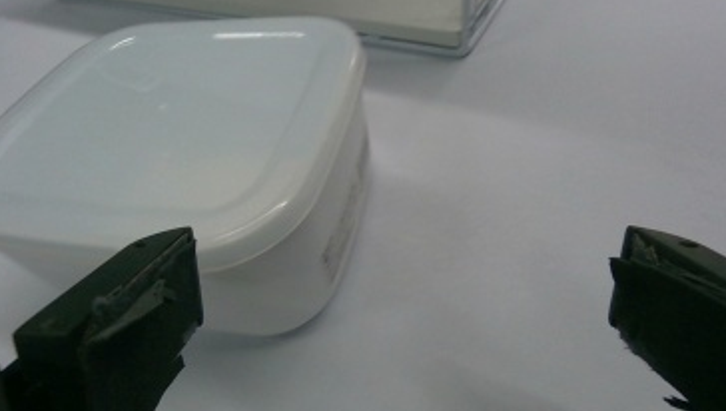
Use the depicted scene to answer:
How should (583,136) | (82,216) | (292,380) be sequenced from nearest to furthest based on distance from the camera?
(82,216) < (292,380) < (583,136)

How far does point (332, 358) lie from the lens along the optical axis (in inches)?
6.02

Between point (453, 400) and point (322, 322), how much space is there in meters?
0.054

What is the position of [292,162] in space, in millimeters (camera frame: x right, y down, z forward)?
(-20, -12, 124)

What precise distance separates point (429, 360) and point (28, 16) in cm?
45.9

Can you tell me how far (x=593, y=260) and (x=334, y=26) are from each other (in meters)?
0.132

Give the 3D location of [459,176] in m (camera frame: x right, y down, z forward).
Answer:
(0.044, -0.013, 0.198)

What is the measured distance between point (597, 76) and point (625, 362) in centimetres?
15.5

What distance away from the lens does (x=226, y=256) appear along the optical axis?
11.0 cm

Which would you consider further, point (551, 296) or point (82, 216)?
point (551, 296)

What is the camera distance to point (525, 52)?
250 mm

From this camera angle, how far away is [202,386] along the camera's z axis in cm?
15.3

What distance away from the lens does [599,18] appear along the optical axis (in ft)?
0.853

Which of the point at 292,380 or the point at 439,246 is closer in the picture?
the point at 292,380

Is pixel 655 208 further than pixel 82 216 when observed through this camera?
Yes

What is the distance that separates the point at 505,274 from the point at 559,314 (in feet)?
0.076

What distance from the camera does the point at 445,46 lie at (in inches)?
9.99

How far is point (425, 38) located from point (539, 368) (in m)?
0.192

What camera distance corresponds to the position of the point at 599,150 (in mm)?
196

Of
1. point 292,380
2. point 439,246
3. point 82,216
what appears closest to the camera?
point 82,216

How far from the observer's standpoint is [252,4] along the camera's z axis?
1.014 ft

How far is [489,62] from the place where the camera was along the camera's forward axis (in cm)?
24.9

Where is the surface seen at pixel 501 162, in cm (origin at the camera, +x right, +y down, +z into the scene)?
(6.4, -2.0, 20.0)
